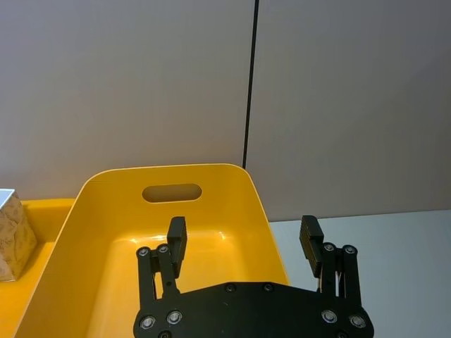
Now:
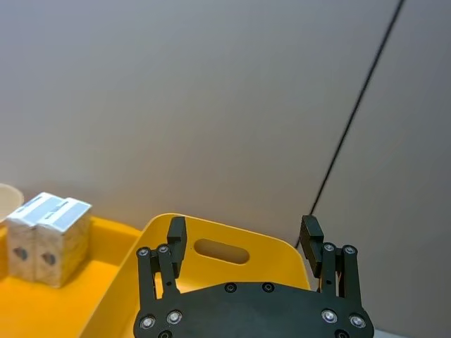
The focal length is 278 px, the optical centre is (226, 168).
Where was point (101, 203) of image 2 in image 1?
[28, 183]
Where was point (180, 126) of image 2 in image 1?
[74, 71]
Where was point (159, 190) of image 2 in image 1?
[84, 151]
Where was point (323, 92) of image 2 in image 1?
out of view
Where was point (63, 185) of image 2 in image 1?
out of view
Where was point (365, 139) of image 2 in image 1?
[279, 31]
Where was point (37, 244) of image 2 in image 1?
out of view
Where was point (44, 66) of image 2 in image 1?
out of view
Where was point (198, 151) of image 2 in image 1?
[106, 94]
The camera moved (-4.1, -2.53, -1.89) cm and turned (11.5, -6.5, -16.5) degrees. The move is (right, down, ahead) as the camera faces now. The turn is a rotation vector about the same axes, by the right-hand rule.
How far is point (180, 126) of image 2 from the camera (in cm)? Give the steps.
In image 1: (74, 71)
Lens distortion: small
With the camera's turn undone = (74, 71) rotated by (-11.5, 6.5, 16.5) degrees = (142, 102)
Disparity in x = 142 - 180 = -38 px
Pixels from centre = 142 - 226 = -84 px
Depth = (focal length * move right - pixels from centre * move ahead) / disparity = (278 * (-4.1) - (-84) * (-1.89)) / (-38) = (-1139.8 - 158.76) / (-38) = -1298.56 / (-38) = 34.2 cm
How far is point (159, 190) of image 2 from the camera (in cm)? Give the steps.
In image 1: (84, 151)
Lens distortion: small
With the camera's turn undone = (84, 151) rotated by (-11.5, 6.5, 16.5) degrees = (124, 172)
Disparity in x = 124 - 159 = -35 px
Pixels from centre = 124 - 226 = -102 px
Depth = (focal length * move right - pixels from centre * move ahead) / disparity = (278 * (-4.1) - (-102) * (-1.89)) / (-35) = (-1139.8 - 192.78) / (-35) = -1332.58 / (-35) = 38.1 cm
